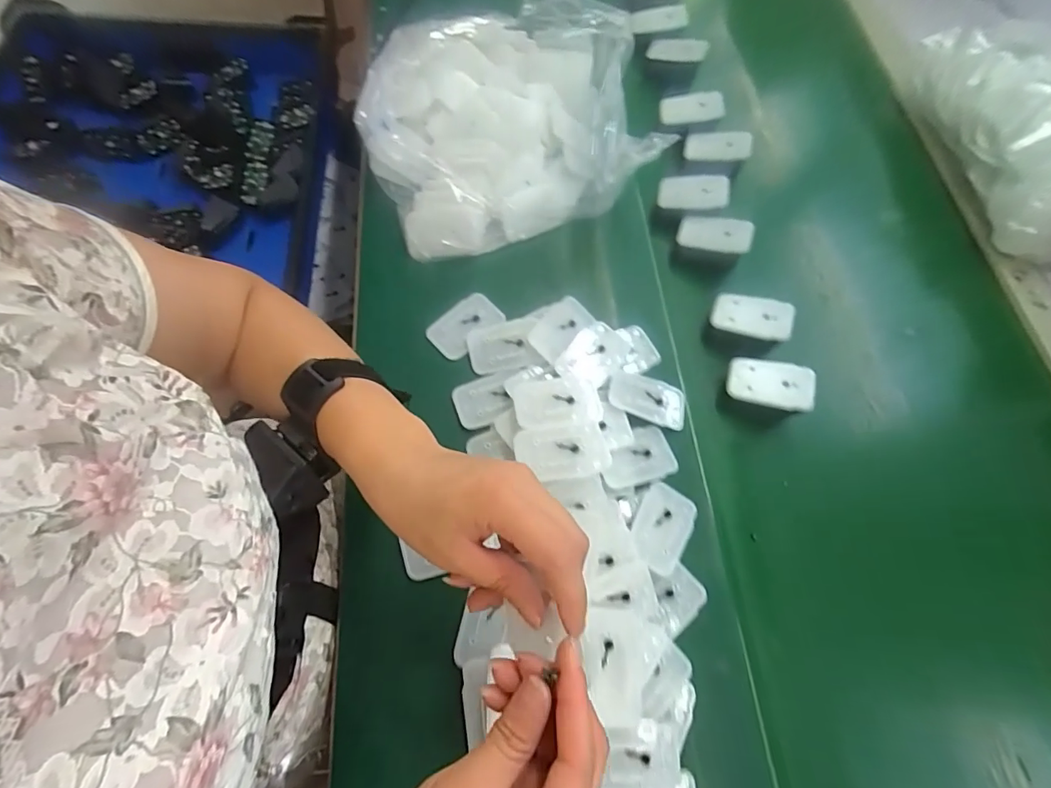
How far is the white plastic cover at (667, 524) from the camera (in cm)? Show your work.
Edges: (684, 495), (650, 570)
Real size ≈ 6.6 cm
Apparent size = √((684 - 650)² + (570 - 495)²) = 82 px
Focal length ≈ 480 px
Distance = focal length · real size / apparent size = 480 · 6.6 / 82 = 38.6 cm
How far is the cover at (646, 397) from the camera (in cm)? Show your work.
Edges: (609, 382), (685, 413)
Real size ≈ 7.4 cm
Apparent size = √((685 - 609)² + (413 - 382)²) = 82 px
Distance = focal length · real size / apparent size = 480 · 7.4 / 82 = 43.3 cm
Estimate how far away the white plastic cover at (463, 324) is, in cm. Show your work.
Edges: (437, 349), (492, 302)
Real size ≈ 6.9 cm
Apparent size = √((492 - 437)² + (349 - 302)²) = 72 px
Distance = focal length · real size / apparent size = 480 · 6.9 / 72 = 46.0 cm
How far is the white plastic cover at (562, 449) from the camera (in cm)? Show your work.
Edges: (515, 459), (609, 449)
Real size ≈ 7.5 cm
Apparent size = √((609 - 515)² + (459 - 449)²) = 95 px
Distance = focal length · real size / apparent size = 480 · 7.5 / 95 = 37.9 cm
